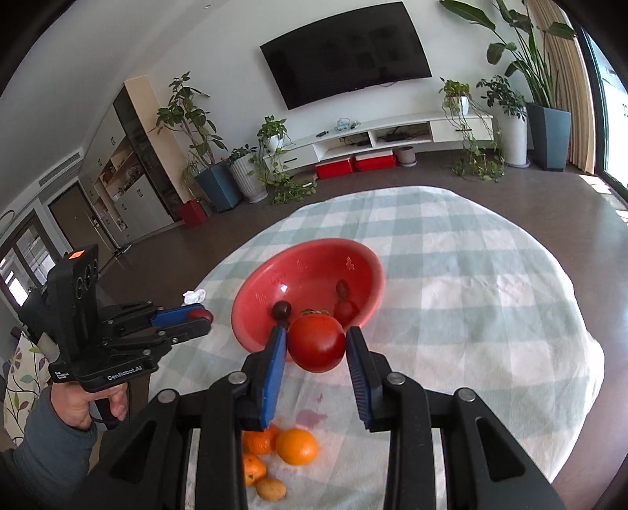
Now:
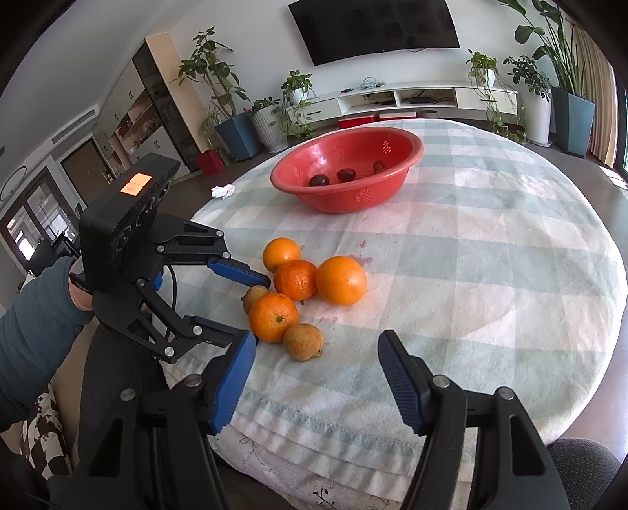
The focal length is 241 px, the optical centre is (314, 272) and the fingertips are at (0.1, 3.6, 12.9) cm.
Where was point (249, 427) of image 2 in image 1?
out of view
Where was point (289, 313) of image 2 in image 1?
[257, 471]
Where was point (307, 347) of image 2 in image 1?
[273, 497]
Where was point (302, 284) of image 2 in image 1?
[265, 448]
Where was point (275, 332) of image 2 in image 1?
[248, 482]
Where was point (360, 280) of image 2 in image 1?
[311, 451]
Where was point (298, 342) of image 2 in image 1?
[265, 495]
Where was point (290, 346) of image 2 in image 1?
[260, 495]
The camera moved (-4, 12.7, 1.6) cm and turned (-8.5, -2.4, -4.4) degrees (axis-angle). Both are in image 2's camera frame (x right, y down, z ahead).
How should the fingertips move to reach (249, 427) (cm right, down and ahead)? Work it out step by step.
In image 1: out of view, so can't triangulate
Estimated depth: about 13.6 cm
Right of the camera: about -4.5 cm
Down from the camera: about 10.6 cm
Offset = (right, down, depth) - fingertips = (-4.5, 10.6, 13.6) - (0.1, 3.6, 12.9) = (-4.6, 7.0, 0.7) cm
Between the fingers? no
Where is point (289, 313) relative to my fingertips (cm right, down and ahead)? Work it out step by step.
In image 1: (257, 471)
Lens distortion: too large to triangulate
Estimated depth: about 17.6 cm
Right of the camera = (x - centre x) * depth / focal length = (289 - 314) * 17.6 / 241 = -1.8 cm
Down from the camera = (y - centre y) * depth / focal length = (313 - 272) * 17.6 / 241 = 3.0 cm
Offset = (right, down, depth) - fingertips = (-1.8, 3.0, 17.6) - (0.1, 3.6, 12.9) = (-1.9, -0.6, 4.7) cm
Between the fingers? no
